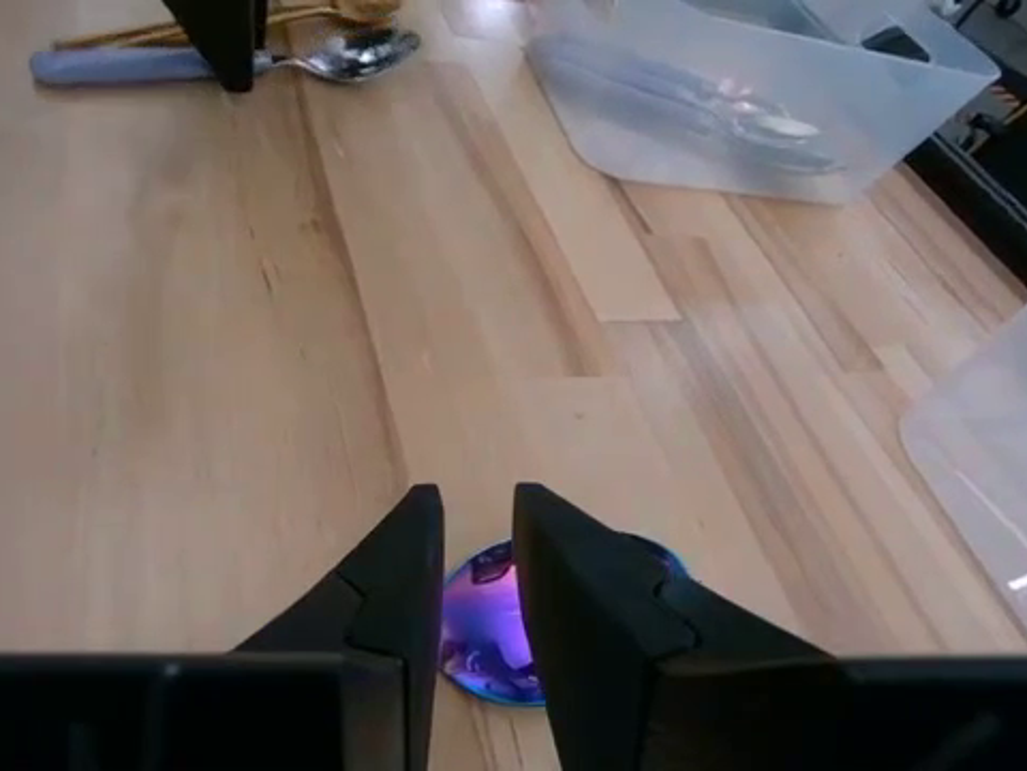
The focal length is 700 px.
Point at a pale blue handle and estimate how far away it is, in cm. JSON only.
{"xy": [95, 65], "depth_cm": 26.9}
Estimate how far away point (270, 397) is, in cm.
20.7
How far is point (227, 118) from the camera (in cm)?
28.1
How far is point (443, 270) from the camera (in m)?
0.262
